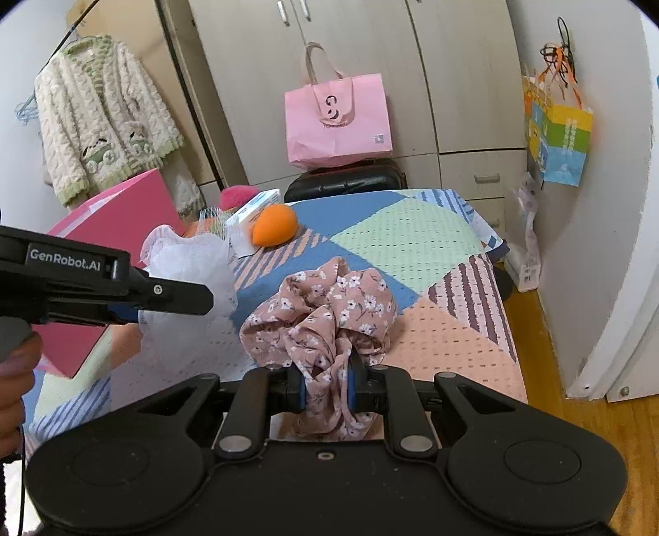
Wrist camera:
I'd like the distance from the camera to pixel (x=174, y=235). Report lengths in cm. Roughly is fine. 18 cm
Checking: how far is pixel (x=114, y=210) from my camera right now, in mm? 294 mm
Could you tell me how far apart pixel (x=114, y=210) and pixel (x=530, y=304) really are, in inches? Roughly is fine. 49 in
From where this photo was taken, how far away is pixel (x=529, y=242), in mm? 883 mm
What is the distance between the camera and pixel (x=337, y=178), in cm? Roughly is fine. 86 cm
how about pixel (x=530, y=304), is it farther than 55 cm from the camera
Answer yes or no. yes
